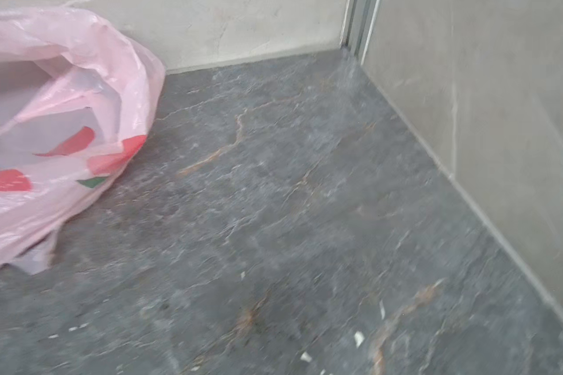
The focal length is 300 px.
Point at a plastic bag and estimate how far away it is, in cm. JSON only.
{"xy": [10, 149], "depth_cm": 31.6}
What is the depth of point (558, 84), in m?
0.284
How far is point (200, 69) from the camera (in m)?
0.409
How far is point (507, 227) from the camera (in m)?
0.367
